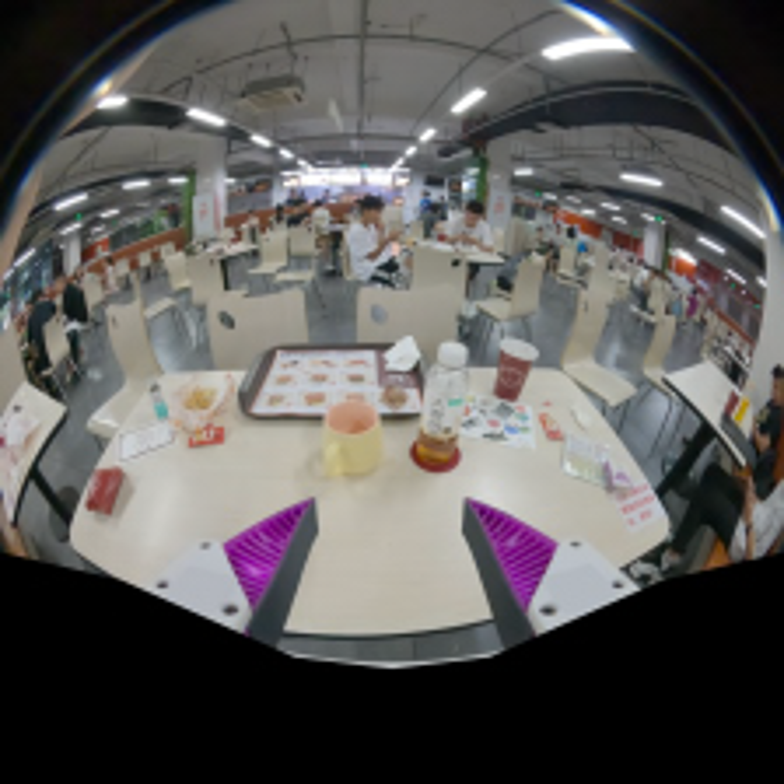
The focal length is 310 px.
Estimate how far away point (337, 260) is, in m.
4.441
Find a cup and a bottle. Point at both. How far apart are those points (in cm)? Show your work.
Cup: pixel (351, 442), depth ≈ 44.2 cm
Bottle: pixel (446, 383), depth ≈ 42.0 cm
Offset across the image ≈ 16.0 cm
Depth offset = 44.2 - 42.0 = 2.2 cm
Distance = sqrt(offset across the image^2 + depth offset^2) = sqrt(16.0^2 + 2.2^2) = 16.2 cm
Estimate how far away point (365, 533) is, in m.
0.398
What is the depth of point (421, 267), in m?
1.871
